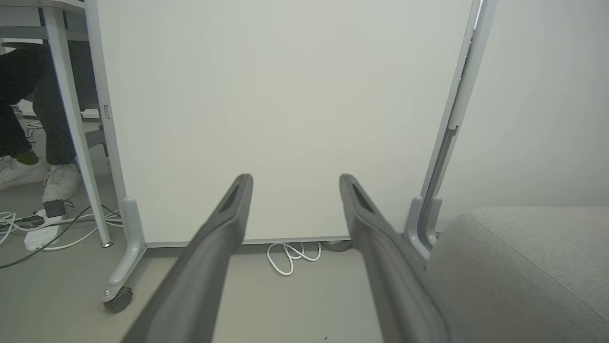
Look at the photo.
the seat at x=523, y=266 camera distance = 41.6 centimetres.
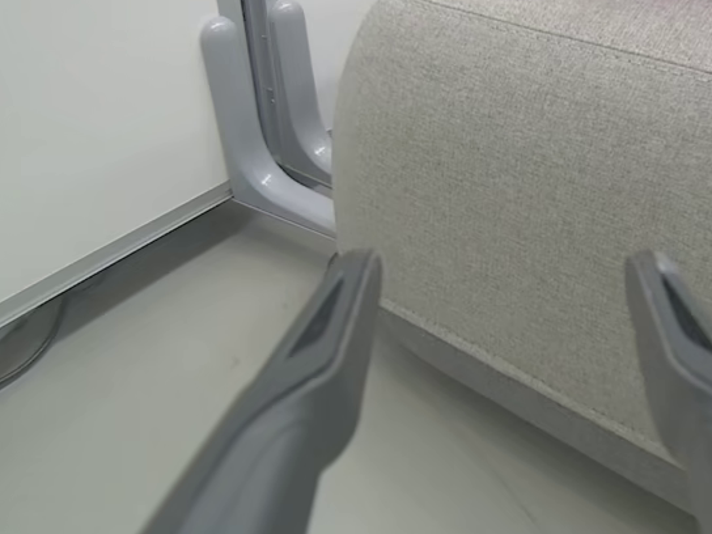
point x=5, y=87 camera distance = 51.5 centimetres.
